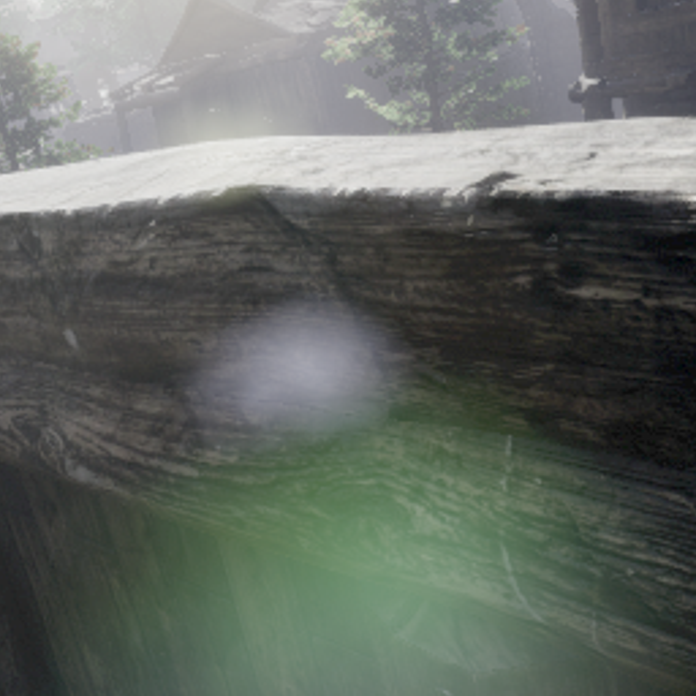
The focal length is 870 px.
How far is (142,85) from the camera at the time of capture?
32.9 metres

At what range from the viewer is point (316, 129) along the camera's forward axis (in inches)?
1217

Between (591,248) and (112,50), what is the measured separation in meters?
61.9

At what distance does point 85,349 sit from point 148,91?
33526 mm

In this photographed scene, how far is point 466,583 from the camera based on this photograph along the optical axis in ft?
4.74

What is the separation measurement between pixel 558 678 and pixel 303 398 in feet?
2.10

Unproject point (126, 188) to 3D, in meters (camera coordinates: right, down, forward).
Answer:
(-0.45, -0.32, 1.68)

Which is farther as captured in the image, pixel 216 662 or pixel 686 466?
pixel 216 662

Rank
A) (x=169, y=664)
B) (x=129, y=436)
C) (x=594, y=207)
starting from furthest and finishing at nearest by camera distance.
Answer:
(x=169, y=664)
(x=129, y=436)
(x=594, y=207)

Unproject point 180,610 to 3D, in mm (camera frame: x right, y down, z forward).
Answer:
(-468, 702, 2445)

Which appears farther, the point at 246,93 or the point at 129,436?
the point at 246,93

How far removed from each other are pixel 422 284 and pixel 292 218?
24cm

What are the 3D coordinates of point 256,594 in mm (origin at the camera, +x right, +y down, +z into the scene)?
(-229, 575, 2155)

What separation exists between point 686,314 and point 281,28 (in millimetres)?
31442

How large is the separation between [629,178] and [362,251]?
0.40 meters

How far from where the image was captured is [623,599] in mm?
1266

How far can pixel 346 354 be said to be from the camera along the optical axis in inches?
56.7

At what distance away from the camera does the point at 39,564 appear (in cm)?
300

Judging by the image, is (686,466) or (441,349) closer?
(686,466)

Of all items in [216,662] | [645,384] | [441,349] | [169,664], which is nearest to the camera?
[645,384]

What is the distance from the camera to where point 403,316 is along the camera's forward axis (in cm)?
133

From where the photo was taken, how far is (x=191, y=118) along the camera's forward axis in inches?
1257

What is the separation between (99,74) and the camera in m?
69.2
